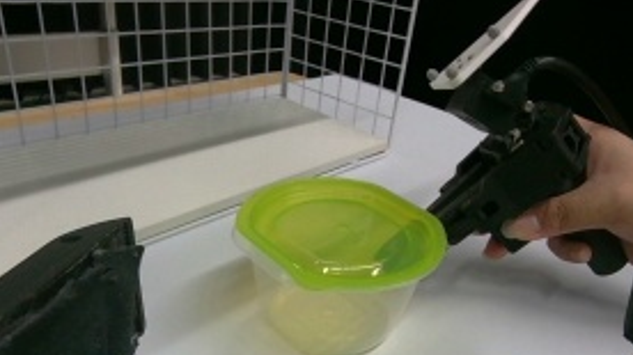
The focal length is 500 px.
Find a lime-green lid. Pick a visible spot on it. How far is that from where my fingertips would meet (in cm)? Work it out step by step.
Where the fingertips would meet: pixel (379, 255), depth ≈ 11.4 cm
Lime-green lid: pixel (349, 239), depth ≈ 28.9 cm
Ahead = object depth - fingertip depth = 28.9 - 11.4 = 17.5 cm
Right of the fingertips ≈ -0.2 cm
Down from the fingertips ≈ 0.2 cm
Straight-line distance = √(ahead² + right² + down²) = √(17.5² + (-0.2)² + 0.2²) = 17.5 cm
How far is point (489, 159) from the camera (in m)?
0.301
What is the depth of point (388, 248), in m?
0.277
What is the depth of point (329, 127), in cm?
52.0
